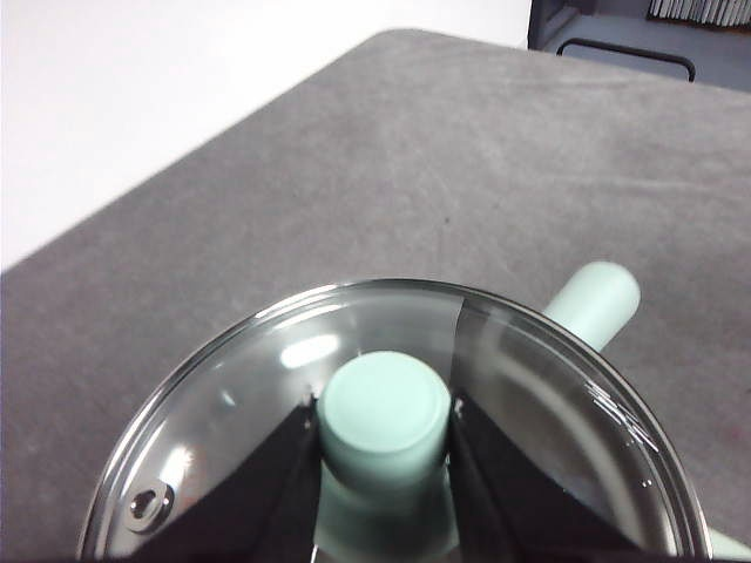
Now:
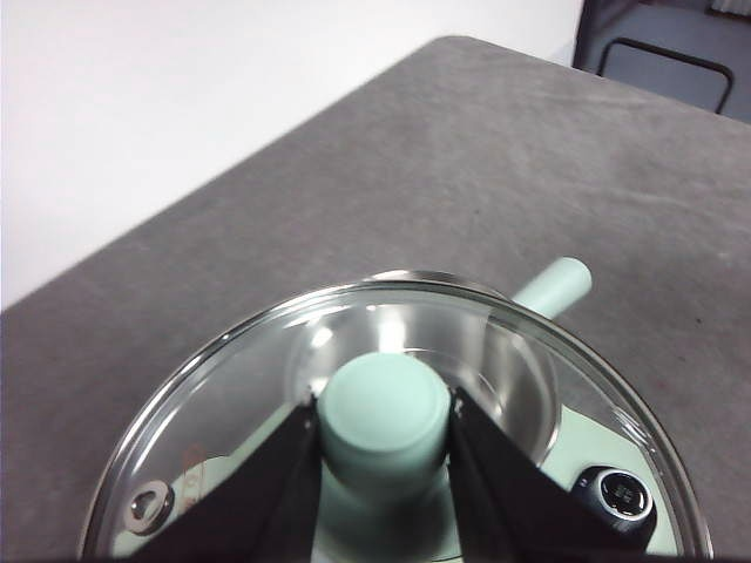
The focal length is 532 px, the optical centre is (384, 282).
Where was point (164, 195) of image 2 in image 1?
[30, 233]
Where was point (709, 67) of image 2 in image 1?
[668, 60]
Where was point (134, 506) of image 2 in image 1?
moved
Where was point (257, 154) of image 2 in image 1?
[161, 173]
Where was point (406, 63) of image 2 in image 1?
[345, 60]
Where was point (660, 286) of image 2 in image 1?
[697, 294]
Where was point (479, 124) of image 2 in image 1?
[437, 118]
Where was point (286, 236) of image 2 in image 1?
[197, 273]
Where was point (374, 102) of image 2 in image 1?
[309, 103]
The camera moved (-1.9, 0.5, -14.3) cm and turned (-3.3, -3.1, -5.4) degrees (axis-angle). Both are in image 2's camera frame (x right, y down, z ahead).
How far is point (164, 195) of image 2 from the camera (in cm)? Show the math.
In image 1: (30, 233)
Lens distortion: small
With the camera's turn undone = (30, 233) rotated by (3.3, 3.1, 5.4) degrees = (75, 173)
Parallax in x = 75 − 164 = -89 px
Pixels from centre = 75 − 384 = -309 px
Depth = (focal length × move right − pixels from centre × move ahead) / parallax = (532 × (-1.9) − (-309) × (-14.3)) / (-89) = (-1010.8 − 4418.7) / (-89) = -5429.5 / (-89) = 61.0 cm
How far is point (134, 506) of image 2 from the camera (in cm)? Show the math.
In image 1: it moved, so can't triangulate
Depth by eye ≈ 14.3 cm
